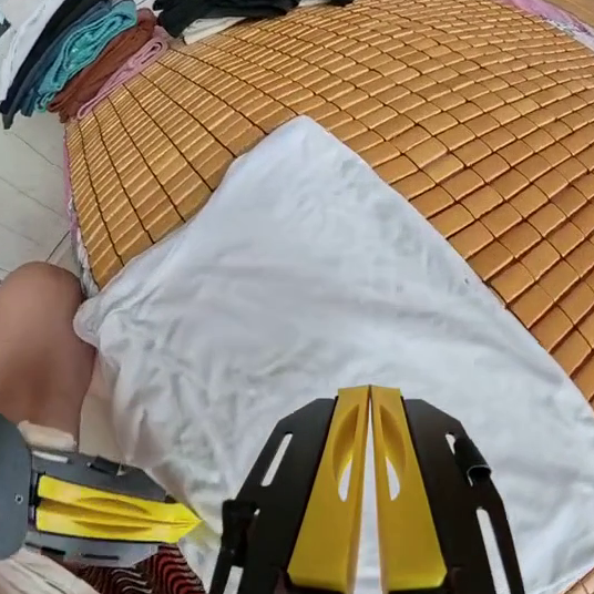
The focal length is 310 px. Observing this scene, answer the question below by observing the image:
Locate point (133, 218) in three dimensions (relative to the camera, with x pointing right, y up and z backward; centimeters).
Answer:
(-18.1, 9.4, -33.1)

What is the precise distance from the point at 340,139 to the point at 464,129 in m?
0.119

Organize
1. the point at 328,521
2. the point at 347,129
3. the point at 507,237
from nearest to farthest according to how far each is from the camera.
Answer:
1. the point at 328,521
2. the point at 507,237
3. the point at 347,129

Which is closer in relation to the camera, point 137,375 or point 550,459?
point 550,459

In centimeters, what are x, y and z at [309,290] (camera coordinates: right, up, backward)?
(0.9, 0.4, -22.9)

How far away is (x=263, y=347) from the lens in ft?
0.737

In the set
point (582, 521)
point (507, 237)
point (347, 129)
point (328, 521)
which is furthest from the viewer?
point (347, 129)

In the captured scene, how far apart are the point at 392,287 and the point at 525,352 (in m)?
0.104

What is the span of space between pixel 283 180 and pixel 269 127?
0.328 feet

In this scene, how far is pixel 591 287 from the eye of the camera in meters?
0.177

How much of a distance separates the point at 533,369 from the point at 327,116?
0.301 m

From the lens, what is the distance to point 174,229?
11.74 inches

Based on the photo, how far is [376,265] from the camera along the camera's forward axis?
0.735 ft

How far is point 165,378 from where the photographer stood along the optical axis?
24.1 cm

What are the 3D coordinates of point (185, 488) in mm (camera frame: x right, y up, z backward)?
(-93, -138, -205)

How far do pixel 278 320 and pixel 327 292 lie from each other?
0.133ft

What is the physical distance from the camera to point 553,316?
0.177m

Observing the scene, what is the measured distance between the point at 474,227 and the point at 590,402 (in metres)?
0.160

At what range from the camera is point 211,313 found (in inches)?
9.74

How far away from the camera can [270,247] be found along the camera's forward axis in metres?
0.250

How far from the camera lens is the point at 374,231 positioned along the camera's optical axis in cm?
23.4

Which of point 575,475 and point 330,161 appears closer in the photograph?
point 575,475

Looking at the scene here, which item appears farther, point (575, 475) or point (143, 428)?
point (143, 428)
